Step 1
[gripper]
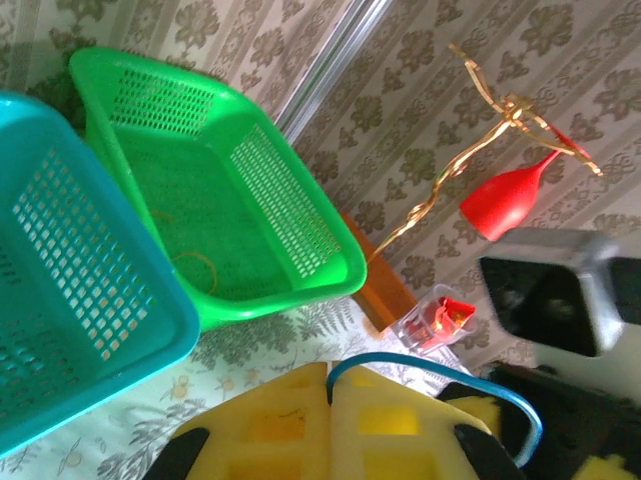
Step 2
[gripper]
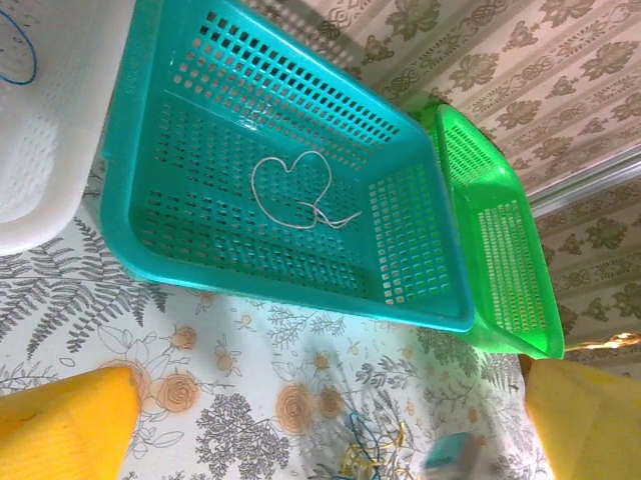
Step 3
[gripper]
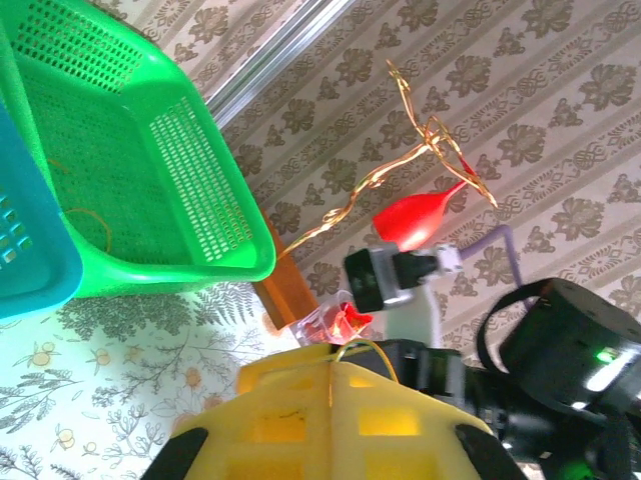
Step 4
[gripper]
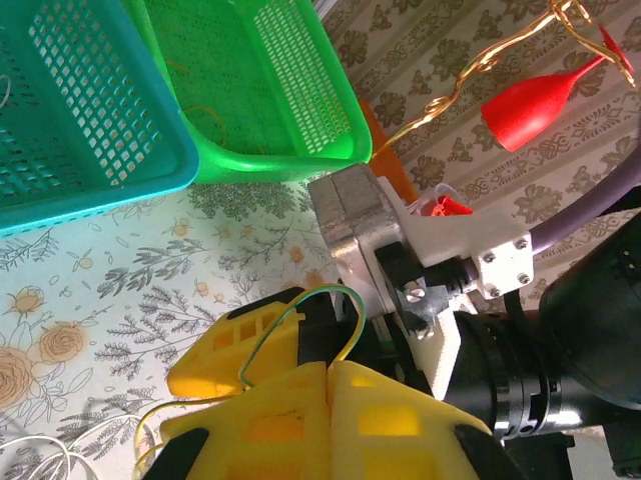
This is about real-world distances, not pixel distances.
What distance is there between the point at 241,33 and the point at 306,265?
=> around 36.0cm
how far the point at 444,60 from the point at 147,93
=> around 52.9cm
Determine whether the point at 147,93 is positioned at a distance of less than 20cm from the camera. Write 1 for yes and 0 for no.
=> 0
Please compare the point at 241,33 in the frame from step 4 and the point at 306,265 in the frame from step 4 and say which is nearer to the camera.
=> the point at 306,265 in the frame from step 4
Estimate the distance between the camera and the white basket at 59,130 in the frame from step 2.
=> around 20.8cm
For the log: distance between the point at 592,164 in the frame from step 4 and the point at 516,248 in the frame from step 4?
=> around 59.0cm
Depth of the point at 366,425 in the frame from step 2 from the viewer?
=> around 38.5cm
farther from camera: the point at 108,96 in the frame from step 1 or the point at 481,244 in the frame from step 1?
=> the point at 481,244 in the frame from step 1
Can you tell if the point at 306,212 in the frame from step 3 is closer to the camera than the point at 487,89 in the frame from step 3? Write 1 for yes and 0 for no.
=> 0
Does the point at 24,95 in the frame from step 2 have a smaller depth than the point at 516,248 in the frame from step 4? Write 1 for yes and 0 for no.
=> 0
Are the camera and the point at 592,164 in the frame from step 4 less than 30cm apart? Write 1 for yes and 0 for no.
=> 0
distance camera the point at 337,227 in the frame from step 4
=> around 11.4cm
